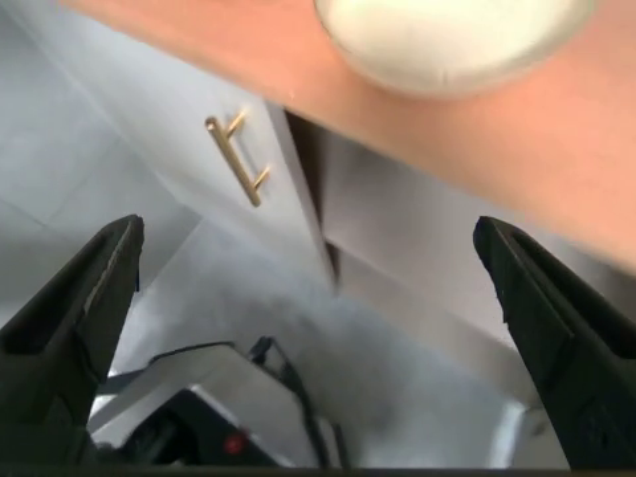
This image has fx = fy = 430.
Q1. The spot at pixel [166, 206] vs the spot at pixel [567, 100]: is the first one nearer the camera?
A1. no

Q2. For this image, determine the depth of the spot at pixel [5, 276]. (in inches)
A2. 27.3 inches

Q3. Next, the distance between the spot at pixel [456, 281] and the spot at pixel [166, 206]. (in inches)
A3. 25.3 inches

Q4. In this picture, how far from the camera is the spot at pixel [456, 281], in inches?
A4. 20.9 inches

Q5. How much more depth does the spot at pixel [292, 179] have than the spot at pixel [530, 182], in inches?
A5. 9.0 inches

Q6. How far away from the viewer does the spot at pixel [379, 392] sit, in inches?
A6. 33.7 inches

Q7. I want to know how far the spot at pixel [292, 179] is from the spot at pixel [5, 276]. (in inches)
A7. 23.2 inches

